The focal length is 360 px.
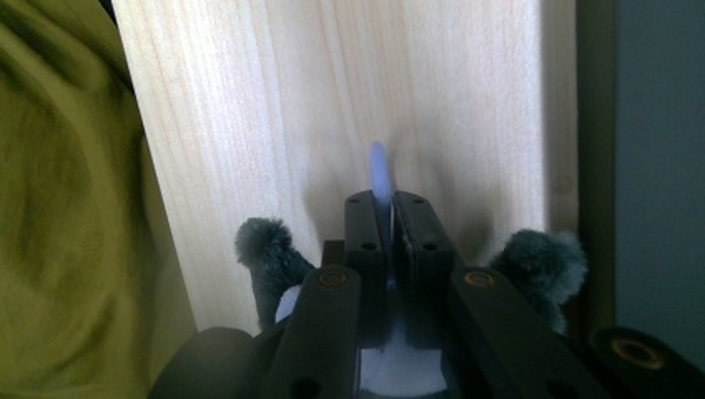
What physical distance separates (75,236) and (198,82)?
146 millimetres

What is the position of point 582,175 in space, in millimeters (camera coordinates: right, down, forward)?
(71, -7, 111)

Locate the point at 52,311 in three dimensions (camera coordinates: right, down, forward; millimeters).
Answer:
(-181, 68, 217)

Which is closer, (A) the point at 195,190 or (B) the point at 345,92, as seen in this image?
(B) the point at 345,92

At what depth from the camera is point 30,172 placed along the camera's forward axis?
0.654 feet

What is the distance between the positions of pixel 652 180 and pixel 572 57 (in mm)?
43

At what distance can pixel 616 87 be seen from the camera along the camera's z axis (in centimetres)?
10.2

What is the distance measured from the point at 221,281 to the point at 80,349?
0.517ft

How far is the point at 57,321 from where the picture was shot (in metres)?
0.221

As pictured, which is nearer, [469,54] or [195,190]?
[469,54]

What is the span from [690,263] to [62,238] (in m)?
0.291

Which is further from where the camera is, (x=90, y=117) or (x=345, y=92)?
(x=90, y=117)

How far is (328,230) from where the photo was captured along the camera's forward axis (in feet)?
0.454

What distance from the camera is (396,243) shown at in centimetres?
9.2

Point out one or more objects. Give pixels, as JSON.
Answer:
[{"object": "grey fluffy ball", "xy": [265, 250]}]

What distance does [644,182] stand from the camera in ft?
0.350

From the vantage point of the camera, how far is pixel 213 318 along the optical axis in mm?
165

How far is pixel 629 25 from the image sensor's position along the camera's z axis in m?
0.098
